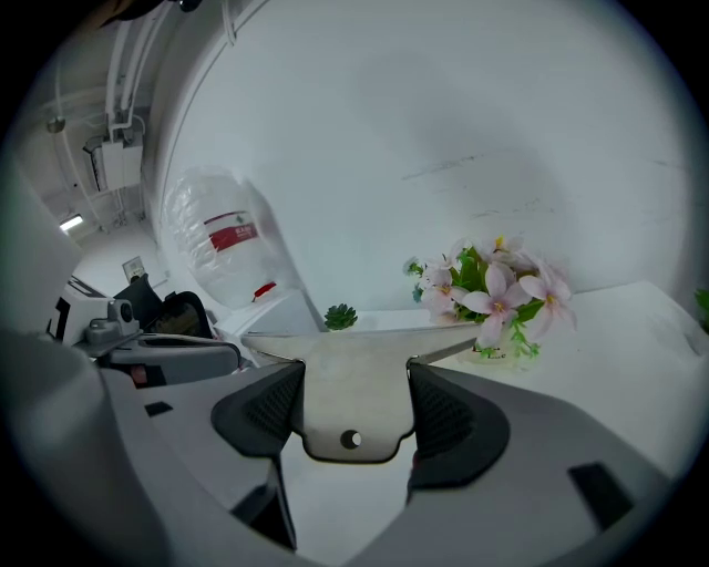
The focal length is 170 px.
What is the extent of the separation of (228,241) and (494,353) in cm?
66.4

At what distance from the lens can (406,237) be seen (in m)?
0.385

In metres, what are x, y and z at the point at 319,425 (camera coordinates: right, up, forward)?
(-0.018, -0.071, 0.067)

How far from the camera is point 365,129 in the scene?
30.6 cm

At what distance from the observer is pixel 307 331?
62.3 cm

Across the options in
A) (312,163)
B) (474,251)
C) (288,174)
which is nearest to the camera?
(474,251)

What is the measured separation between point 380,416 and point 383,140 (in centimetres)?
45.2

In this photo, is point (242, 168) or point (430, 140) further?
point (242, 168)

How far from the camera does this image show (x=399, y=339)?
0.320ft

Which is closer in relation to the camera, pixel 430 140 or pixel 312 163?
pixel 430 140

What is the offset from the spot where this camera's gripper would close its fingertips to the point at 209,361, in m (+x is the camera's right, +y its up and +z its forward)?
(-0.123, -0.018, 0.006)

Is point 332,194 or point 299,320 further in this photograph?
point 299,320

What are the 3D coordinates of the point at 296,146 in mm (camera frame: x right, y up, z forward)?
(-172, 389, 387)

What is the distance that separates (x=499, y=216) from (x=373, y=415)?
1.342 feet

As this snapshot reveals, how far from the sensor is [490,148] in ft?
0.735

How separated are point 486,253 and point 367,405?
21.1 cm

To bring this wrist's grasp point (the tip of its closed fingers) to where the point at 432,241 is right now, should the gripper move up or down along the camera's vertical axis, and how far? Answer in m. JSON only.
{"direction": "up", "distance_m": 0.146}

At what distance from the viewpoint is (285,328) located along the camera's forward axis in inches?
21.11

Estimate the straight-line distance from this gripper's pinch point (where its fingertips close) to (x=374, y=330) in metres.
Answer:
0.283

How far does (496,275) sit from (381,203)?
12.37 inches

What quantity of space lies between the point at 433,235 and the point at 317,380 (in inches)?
14.64

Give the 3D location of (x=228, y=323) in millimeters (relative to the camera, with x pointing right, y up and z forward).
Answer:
(-423, -139, 468)

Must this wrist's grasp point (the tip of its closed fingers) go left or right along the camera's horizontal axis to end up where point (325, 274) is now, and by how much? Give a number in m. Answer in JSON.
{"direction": "left", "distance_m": 0.096}

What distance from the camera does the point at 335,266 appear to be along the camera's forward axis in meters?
0.512

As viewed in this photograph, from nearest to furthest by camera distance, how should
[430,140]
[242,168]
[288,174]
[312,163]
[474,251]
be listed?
1. [474,251]
2. [430,140]
3. [312,163]
4. [288,174]
5. [242,168]

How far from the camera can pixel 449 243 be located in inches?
13.61

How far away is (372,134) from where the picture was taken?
306 millimetres
